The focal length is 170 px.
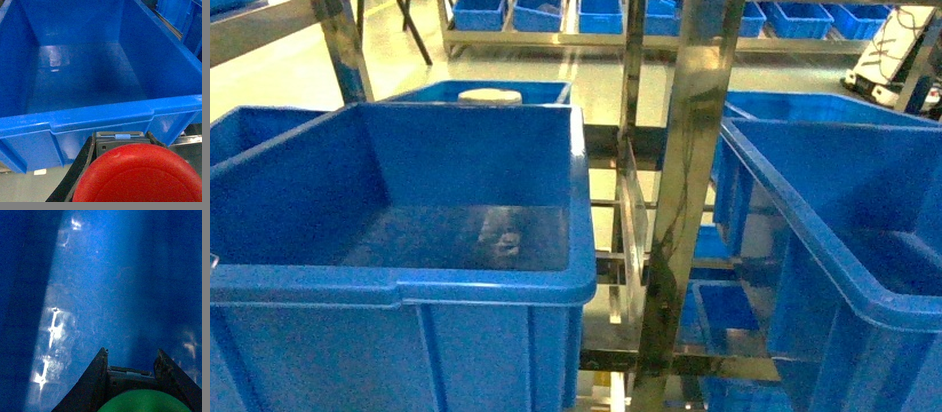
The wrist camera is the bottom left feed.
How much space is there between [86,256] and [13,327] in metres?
0.13

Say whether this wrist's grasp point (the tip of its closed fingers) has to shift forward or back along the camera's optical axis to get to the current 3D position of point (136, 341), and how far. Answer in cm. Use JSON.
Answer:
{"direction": "forward", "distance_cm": 10.2}

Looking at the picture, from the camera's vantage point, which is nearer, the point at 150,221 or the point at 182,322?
the point at 182,322

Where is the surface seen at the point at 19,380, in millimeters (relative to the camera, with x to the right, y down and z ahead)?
(-90, 77, 192)

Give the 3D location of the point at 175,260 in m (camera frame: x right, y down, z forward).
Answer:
(0.106, -0.072, 0.235)

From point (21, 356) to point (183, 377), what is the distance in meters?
0.18

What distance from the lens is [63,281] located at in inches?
8.90

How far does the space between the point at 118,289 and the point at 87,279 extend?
0.142 feet

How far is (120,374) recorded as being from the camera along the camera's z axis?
87 millimetres

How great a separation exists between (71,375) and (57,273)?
5.13 inches

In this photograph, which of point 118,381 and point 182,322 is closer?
point 118,381

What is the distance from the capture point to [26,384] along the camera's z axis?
191 mm

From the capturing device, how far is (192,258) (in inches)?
9.27

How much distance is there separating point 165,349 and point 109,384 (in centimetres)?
13.9

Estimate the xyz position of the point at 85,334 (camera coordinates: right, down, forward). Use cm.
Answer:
(-1.8, 2.9, 20.5)

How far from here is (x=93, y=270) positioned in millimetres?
229

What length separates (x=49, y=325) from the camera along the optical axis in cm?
21.0

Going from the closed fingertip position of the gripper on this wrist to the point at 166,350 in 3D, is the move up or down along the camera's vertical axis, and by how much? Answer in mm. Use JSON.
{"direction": "down", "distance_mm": 24}

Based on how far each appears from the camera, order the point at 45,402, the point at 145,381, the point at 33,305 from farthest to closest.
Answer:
1. the point at 33,305
2. the point at 45,402
3. the point at 145,381

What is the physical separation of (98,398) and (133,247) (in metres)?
0.22

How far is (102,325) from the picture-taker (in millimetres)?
207

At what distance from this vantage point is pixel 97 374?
0.244 feet

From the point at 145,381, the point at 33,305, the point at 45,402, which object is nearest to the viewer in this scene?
the point at 145,381

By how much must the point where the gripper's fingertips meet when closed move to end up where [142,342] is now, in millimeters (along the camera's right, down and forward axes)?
(34, 13, 102)

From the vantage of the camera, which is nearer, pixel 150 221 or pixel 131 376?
pixel 131 376

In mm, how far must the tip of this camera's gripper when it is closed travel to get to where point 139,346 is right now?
106

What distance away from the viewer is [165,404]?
0.06 m
